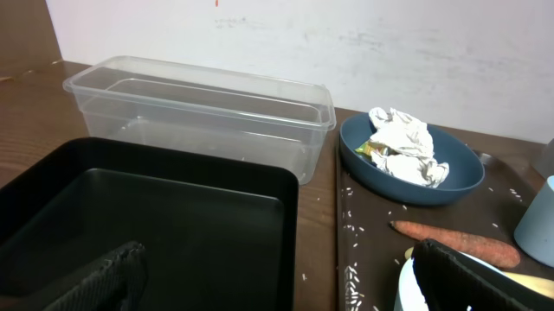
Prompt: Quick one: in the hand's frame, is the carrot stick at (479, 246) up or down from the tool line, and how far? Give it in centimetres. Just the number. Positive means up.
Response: -14.2

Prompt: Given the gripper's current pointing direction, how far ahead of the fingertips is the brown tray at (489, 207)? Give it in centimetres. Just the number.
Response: 24.7

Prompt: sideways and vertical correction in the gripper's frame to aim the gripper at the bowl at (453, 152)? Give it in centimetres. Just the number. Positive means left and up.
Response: (-26.7, -11.2)

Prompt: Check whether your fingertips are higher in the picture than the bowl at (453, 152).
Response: no

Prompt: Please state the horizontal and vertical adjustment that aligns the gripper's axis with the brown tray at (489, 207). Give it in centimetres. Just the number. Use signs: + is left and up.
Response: (-29.3, -16.3)

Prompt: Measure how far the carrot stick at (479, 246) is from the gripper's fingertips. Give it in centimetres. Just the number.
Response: 29.6

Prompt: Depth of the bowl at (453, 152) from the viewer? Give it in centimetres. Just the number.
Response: 42.9

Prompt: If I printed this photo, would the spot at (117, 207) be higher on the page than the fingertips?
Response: yes

